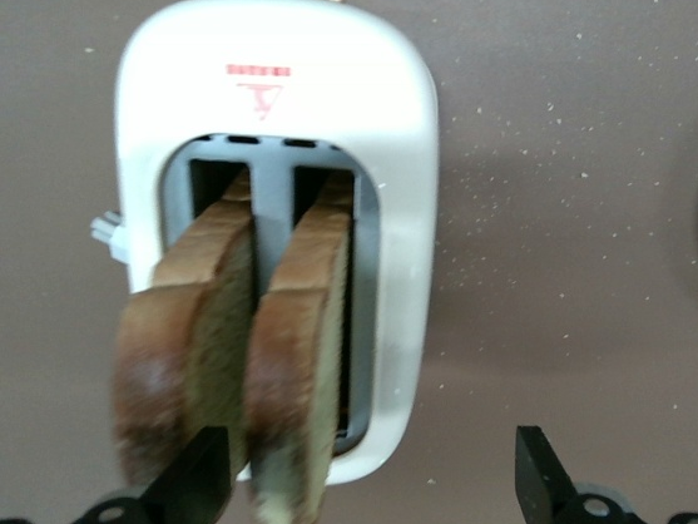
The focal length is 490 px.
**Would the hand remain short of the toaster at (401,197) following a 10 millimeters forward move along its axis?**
Yes

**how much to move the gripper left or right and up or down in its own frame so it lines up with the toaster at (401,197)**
9 millimeters to the right / 81 millimeters up

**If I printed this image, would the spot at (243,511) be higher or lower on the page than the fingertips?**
Lower

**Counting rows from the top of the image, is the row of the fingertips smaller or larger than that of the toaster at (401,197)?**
Larger

